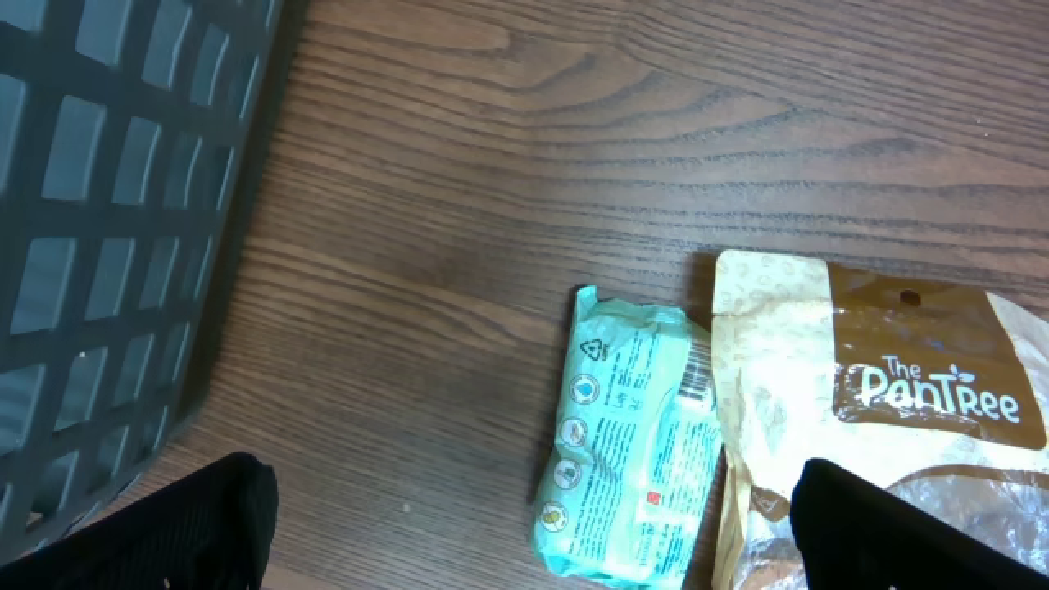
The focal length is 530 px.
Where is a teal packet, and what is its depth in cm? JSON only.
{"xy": [628, 477], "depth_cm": 22.6}
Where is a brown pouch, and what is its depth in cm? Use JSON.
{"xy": [882, 369], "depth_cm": 19.7}
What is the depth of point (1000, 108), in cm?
23.1
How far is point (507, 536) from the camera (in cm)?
26.1
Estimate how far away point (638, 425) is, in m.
0.23
